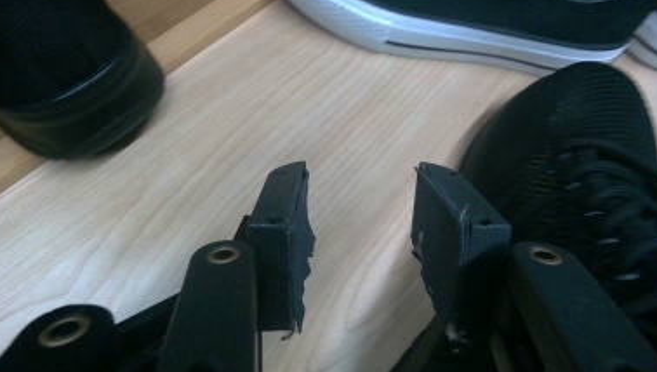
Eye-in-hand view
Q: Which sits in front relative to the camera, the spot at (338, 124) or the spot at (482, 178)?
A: The spot at (482, 178).
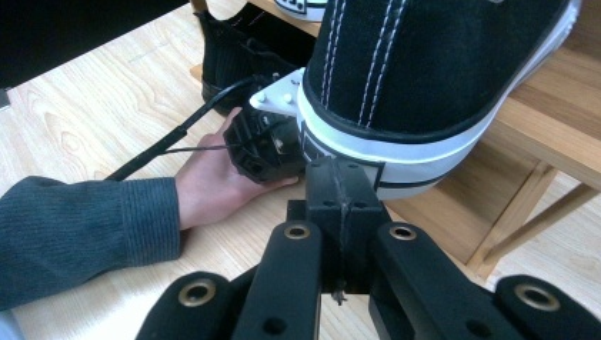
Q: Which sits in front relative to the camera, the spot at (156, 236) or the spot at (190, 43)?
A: The spot at (156, 236).
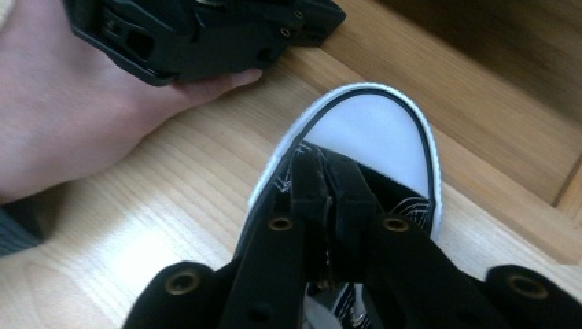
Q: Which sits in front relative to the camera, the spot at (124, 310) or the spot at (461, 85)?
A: The spot at (124, 310).
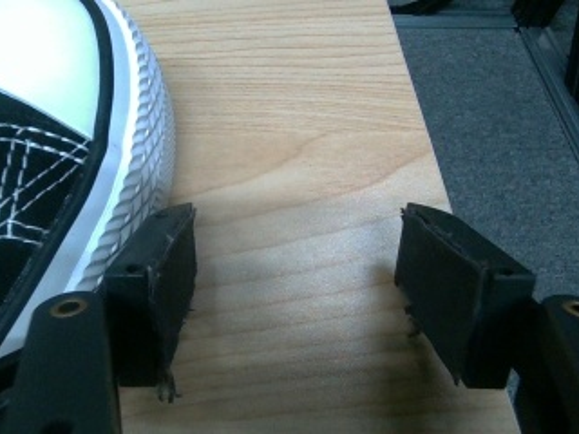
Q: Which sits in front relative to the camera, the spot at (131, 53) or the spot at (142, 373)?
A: The spot at (142, 373).
